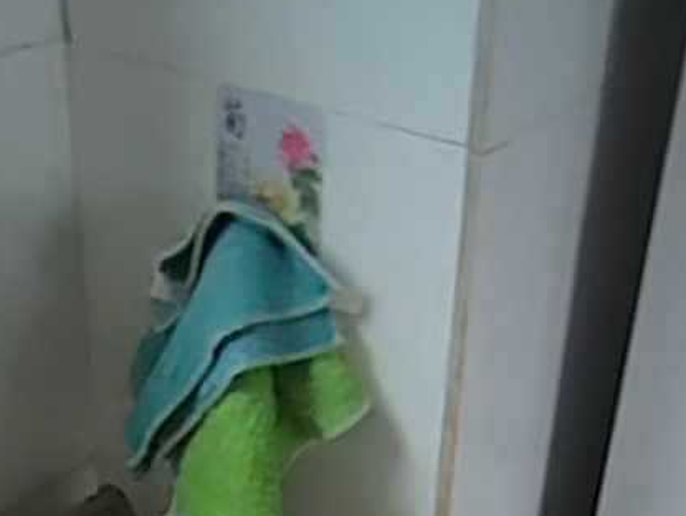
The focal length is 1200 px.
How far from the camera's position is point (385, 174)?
0.575 meters

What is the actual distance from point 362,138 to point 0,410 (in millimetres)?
316

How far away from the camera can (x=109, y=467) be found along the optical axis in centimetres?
76.0

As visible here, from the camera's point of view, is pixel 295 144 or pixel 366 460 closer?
pixel 295 144

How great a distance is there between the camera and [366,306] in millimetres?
617

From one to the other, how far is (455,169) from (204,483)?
0.715 ft

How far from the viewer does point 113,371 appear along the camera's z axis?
746mm

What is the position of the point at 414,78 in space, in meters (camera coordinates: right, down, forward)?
(0.037, -0.094, 0.638)

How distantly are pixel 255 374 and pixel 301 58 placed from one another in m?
0.182

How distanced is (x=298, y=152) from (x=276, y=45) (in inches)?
3.92

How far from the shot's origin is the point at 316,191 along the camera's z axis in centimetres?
60.9

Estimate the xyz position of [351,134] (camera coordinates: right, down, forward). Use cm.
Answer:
(0.4, -5.9, 58.0)

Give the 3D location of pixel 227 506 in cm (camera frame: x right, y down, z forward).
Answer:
(-6.0, 12.9, 61.6)

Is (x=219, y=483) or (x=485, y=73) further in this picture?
(x=219, y=483)

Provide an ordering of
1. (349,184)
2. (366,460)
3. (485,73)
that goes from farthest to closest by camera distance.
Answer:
(366,460) > (349,184) > (485,73)

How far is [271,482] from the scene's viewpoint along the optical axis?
0.616 metres

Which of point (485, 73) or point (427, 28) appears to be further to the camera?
point (427, 28)

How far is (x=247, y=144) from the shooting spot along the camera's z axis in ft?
2.008

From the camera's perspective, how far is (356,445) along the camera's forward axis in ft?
2.185

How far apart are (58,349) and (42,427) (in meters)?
0.053

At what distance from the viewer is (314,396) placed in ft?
2.077

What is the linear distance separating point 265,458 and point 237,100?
0.602ft

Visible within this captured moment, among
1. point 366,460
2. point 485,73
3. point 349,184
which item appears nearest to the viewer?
point 485,73
